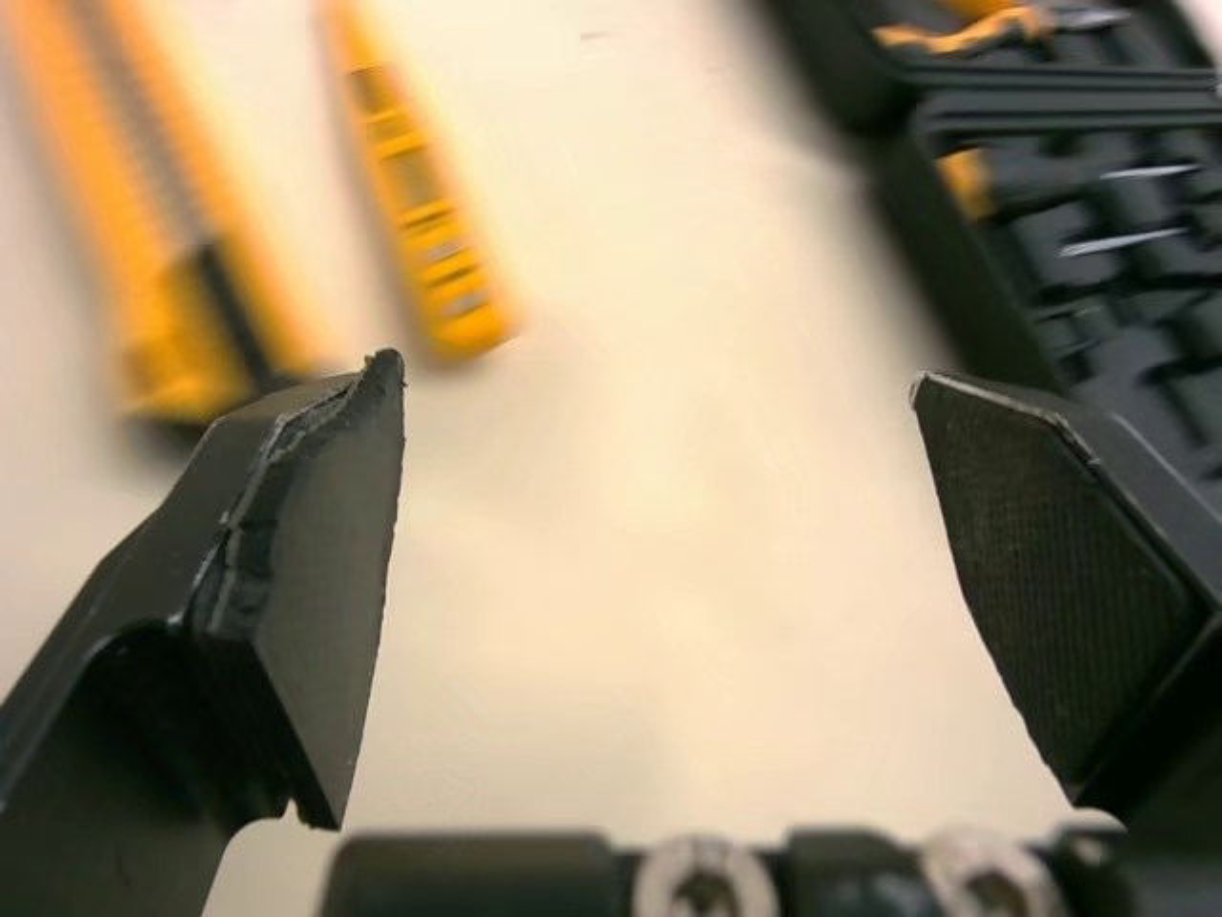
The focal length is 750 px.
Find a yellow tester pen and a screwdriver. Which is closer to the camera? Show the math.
Yellow tester pen: at (447, 281), depth ≈ 15.0 cm
Screwdriver: at (995, 180), depth ≈ 21.9 cm
Compare the depths: 15.0 < 21.9
Answer: yellow tester pen
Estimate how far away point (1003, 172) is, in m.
0.22
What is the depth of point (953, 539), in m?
0.09
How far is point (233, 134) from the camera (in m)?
0.16
